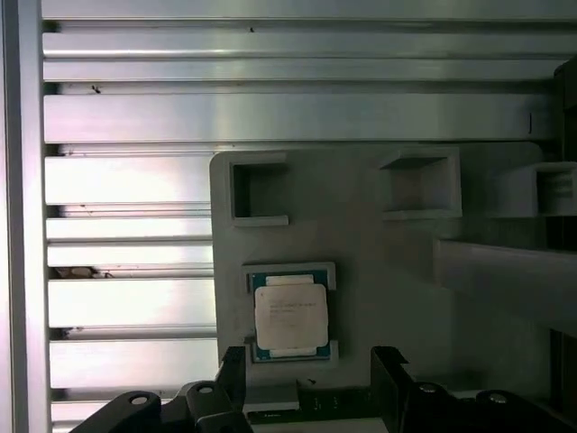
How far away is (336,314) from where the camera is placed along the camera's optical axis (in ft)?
0.75

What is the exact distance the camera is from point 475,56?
23.5 centimetres

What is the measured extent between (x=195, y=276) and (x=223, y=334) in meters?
0.04

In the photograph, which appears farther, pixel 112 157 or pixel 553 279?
pixel 112 157

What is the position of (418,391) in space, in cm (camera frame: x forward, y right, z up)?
(11.4, 4.2, -5.5)

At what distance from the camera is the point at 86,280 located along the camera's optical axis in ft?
0.76

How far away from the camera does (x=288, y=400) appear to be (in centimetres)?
20.6

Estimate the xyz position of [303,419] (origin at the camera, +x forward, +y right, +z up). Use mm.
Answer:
(203, 9, -113)

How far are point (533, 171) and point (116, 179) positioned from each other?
0.25 meters

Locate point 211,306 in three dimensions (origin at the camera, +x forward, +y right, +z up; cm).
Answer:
(23.2, -4.9, -5.5)

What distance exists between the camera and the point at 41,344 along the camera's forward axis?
0.23 metres

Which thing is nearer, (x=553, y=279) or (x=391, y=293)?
(x=553, y=279)

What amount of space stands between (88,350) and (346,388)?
6.69 inches

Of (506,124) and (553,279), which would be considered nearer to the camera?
(553,279)

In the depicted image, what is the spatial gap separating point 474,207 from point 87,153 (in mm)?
255

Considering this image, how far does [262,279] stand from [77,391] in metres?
0.15

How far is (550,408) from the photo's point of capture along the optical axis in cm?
22.9

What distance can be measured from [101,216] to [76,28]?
123mm

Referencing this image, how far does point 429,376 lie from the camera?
232mm

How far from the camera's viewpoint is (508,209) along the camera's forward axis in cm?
21.1

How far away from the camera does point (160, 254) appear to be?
0.761 ft
